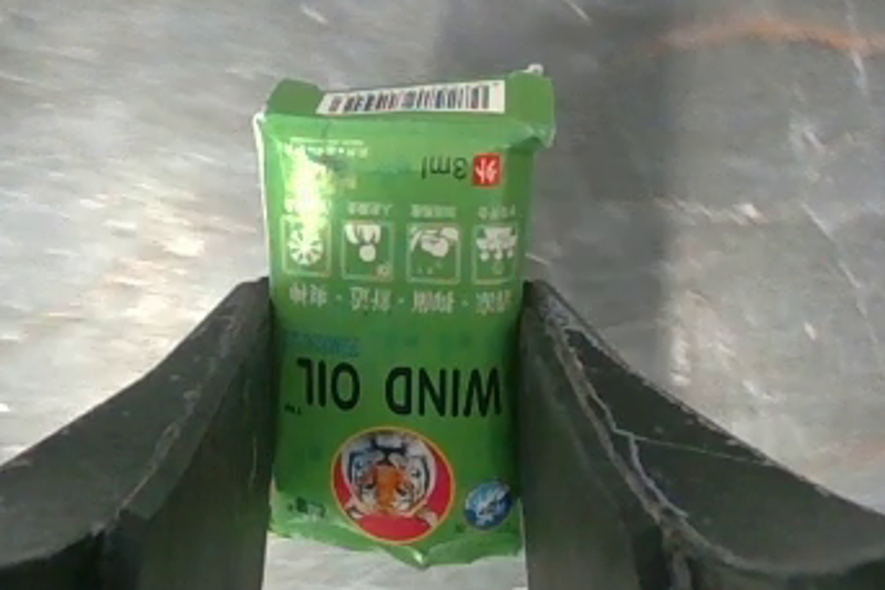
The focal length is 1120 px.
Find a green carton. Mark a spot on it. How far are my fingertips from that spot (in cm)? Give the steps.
Where the fingertips would meet: pixel (394, 303), depth ~ 15.0 cm
Green carton: pixel (392, 161), depth ~ 13.2 cm
Forward = object depth - fingertip depth = 13.2 - 15.0 = -1.8 cm
Right of the fingertips ~ 0.0 cm
Down from the fingertips ~ -1.9 cm
Total distance = sqrt(forward**2 + right**2 + down**2) = sqrt((-1.8)**2 + 0.0**2 + (-1.9)**2) = 2.6 cm
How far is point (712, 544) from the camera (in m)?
0.06
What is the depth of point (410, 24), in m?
0.18
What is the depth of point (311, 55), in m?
0.19
